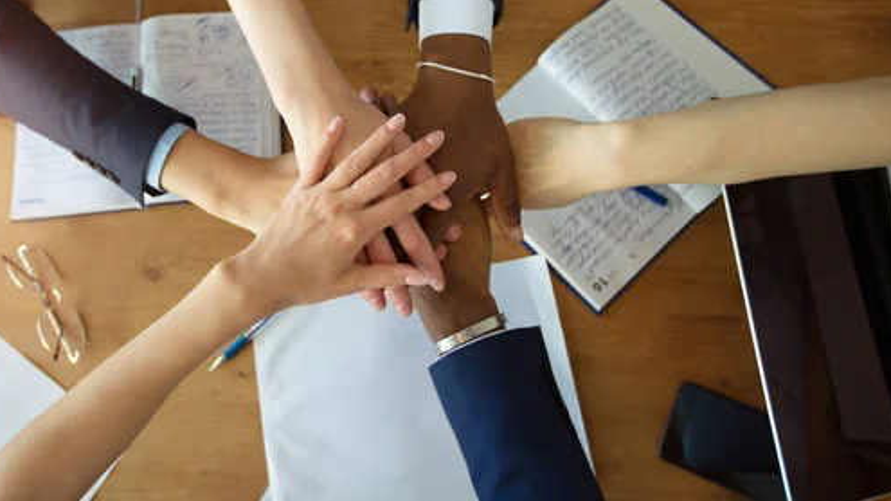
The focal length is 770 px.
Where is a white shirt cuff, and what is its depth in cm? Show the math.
Location: (454, 13)
Edge pixels: (418, 11), (494, 13)
Apparent size = √((494 − 418)² + (13 − 11)²) = 76 px
True size ≈ 6.9 cm
Distance = focal length × true size ÷ apparent size = 770 × 6.9 ÷ 76 = 69.9 cm
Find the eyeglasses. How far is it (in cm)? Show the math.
Location: (54, 305)
Edge pixels: (20, 245), (78, 359)
Apparent size = √((78 − 20)² + (359 − 245)²) = 128 px
True size ≈ 11.3 cm
Distance = focal length × true size ÷ apparent size = 770 × 11.3 ÷ 128 = 68.0 cm
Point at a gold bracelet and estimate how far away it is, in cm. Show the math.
Location: (472, 334)
Edge pixels: (436, 350), (506, 318)
Apparent size = √((506 − 436)² + (350 − 318)²) = 77 px
True size ≈ 6.3 cm
Distance = focal length × true size ÷ apparent size = 770 × 6.3 ÷ 77 = 63.0 cm
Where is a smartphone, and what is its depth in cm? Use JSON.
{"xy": [729, 449], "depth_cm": 61.7}
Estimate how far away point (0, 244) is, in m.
0.707
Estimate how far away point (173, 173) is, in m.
0.682
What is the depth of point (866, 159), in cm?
60.5
